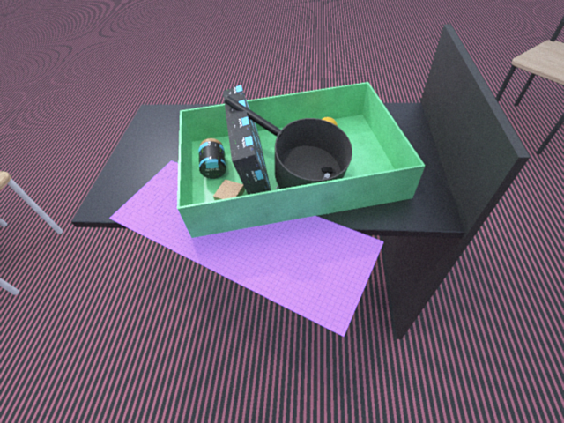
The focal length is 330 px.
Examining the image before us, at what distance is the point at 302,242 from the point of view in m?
0.815

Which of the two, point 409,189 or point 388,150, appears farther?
point 388,150

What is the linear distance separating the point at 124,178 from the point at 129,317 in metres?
0.847

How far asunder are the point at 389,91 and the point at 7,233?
110.27 inches

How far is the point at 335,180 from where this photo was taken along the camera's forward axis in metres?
0.779

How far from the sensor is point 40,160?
231.4 centimetres

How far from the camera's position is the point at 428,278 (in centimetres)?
105.1

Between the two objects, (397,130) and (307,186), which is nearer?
(307,186)

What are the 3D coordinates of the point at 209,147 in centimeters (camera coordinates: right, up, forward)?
(-21.1, 18.5, 94.4)

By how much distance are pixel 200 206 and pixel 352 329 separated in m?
1.009

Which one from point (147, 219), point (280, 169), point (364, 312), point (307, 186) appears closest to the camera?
point (307, 186)

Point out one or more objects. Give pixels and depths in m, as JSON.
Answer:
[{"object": "pot", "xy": [304, 149], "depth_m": 0.966}, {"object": "box", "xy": [246, 145], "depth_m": 0.766}, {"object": "jar", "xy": [211, 159], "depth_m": 0.912}]

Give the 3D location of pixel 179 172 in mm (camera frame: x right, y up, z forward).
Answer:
(-261, 100, 827)

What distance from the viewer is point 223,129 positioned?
3.531ft

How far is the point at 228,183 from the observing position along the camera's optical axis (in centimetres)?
91.9

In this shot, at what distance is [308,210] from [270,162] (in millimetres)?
242

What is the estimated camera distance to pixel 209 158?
0.914 metres

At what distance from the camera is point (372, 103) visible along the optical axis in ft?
3.378
